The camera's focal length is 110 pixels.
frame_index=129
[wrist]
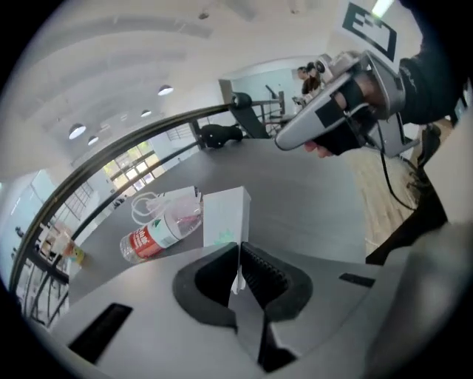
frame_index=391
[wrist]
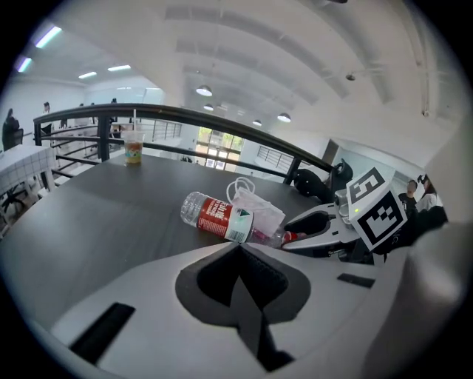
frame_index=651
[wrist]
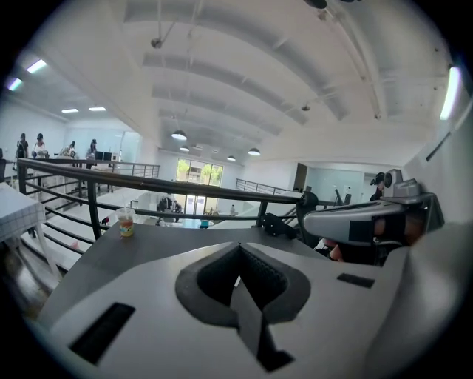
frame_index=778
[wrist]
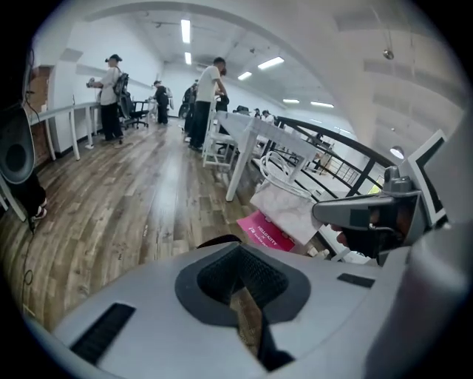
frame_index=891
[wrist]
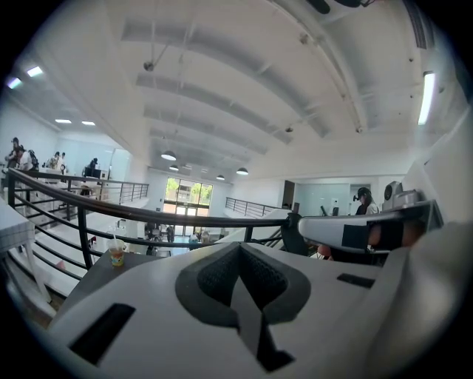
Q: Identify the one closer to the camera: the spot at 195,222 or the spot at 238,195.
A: the spot at 195,222
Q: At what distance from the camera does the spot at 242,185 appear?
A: approximately 682 centimeters
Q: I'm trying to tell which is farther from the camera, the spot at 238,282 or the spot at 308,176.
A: the spot at 308,176
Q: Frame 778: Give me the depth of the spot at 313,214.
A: approximately 15 centimeters
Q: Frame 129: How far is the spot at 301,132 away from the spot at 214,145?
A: approximately 61 centimeters
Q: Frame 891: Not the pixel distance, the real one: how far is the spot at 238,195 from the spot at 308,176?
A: approximately 417 centimeters
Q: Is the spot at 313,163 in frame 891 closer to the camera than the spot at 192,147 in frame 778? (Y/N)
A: N
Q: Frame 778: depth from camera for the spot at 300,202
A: approximately 17 centimeters
